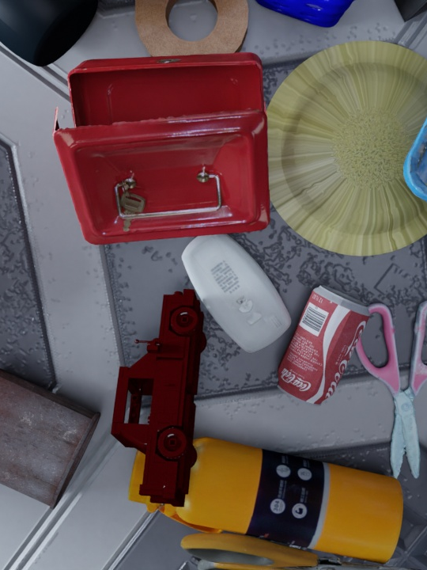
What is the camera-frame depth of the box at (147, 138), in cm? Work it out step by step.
Edge pixels: (53, 141), (267, 141)
Real size parallel to the image plane ≈ 17.3 cm
Apparent size = 267 - 53 = 214 px
Focal length ≈ 730 px
Depth = focal length · real size / apparent size = 730 · 17.3 / 214 = 59.0 cm
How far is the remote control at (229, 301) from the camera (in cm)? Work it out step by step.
Edge pixels: (195, 237), (275, 340)
Real size parallel to the image plane ≈ 11.5 cm
Apparent size = √((275 - 195)² + (340 - 237)²) = 130 px
Depth = focal length · real size / apparent size = 730 · 11.5 / 130 = 64.6 cm
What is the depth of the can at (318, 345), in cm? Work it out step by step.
Edge pixels: (344, 296), (297, 398)
Real size parallel to the image plane ≈ 9.8 cm
Apparent size = √((344 - 297)² + (398 - 296)²) = 112 px
Depth = focal length · real size / apparent size = 730 · 9.8 / 112 = 63.9 cm
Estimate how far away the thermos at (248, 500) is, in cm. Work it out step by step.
Edge pixels: (132, 467), (402, 524)
Real size parallel to the image plane ≈ 24.3 cm
Apparent size = √((402 - 132)² + (524 - 467)²) = 276 px
Depth = focal length · real size / apparent size = 730 · 24.3 / 276 = 64.3 cm
